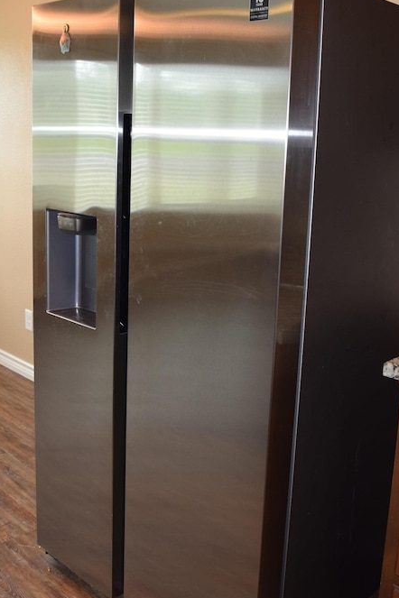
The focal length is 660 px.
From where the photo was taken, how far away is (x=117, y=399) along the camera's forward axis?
1.82 metres

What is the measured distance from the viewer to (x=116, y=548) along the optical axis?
194cm

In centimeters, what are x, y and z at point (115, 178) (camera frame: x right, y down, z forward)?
(-22, -31, 169)

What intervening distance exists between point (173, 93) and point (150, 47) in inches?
5.4

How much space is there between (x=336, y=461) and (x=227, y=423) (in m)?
0.37

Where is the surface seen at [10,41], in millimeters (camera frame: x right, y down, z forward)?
(-1047, -1431, 3542)

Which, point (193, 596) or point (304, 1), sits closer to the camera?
point (304, 1)

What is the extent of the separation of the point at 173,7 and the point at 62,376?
3.54 ft

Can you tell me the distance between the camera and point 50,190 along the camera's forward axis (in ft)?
6.17

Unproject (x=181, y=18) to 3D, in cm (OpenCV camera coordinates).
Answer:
(-4, -64, 148)

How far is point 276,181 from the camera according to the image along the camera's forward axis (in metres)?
1.38

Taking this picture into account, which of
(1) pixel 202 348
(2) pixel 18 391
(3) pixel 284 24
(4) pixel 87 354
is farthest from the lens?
(2) pixel 18 391

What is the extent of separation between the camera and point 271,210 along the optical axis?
4.59ft

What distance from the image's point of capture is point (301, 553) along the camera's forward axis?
5.55 ft

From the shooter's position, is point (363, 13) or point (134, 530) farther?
point (134, 530)

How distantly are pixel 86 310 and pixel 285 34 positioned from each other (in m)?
1.02

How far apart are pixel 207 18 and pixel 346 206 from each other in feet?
1.75

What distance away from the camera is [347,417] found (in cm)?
175

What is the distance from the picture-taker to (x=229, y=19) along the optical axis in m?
1.39

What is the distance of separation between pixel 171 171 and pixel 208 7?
377mm

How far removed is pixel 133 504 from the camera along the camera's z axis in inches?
72.2

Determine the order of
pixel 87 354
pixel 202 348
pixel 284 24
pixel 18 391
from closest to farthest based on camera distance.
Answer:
pixel 284 24
pixel 202 348
pixel 87 354
pixel 18 391

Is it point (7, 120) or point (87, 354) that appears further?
point (7, 120)
